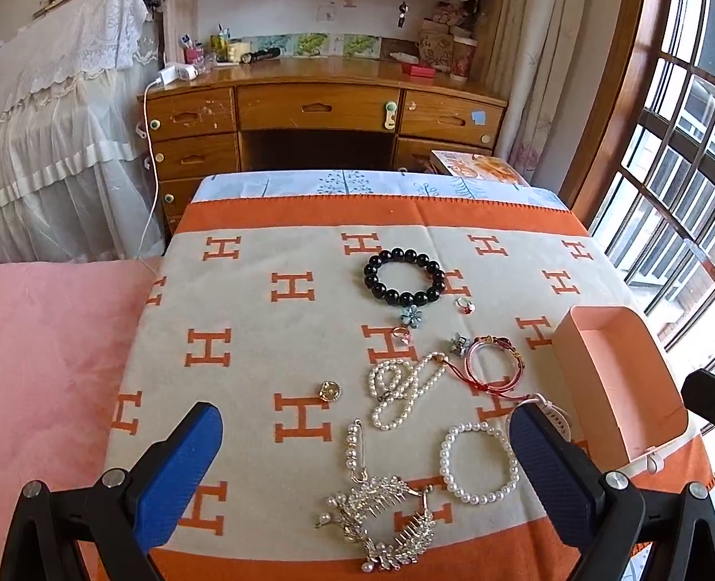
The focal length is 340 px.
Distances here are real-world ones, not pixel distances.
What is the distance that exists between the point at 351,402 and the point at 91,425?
385 mm

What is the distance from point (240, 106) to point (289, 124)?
0.541ft

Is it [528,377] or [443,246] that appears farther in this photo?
[443,246]

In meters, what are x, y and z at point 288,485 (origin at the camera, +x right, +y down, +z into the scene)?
(-0.053, 0.146, 0.224)

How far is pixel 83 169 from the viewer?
0.828 metres

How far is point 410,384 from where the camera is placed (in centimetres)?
29.3

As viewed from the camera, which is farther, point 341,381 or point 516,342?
point 516,342

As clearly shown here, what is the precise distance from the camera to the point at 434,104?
918 mm

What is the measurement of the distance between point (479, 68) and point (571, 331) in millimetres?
1183

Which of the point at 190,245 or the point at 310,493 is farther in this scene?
the point at 190,245

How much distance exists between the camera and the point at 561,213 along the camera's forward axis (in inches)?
21.24

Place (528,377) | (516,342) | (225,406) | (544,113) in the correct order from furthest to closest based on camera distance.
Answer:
(544,113), (516,342), (528,377), (225,406)

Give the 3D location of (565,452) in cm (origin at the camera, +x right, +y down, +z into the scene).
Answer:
(5.6, 4.3, 7.2)

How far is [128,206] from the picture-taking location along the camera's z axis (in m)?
1.004

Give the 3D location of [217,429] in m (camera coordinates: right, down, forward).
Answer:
(-0.048, 0.047, 0.103)

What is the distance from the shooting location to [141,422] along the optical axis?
24.2 cm

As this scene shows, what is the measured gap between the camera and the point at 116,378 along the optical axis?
1.310ft

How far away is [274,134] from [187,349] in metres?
0.967

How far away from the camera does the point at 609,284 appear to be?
41.6 cm

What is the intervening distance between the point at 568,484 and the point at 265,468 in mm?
227

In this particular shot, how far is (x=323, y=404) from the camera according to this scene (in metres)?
0.274

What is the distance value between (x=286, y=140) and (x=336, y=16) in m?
0.645

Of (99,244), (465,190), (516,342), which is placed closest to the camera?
(516,342)
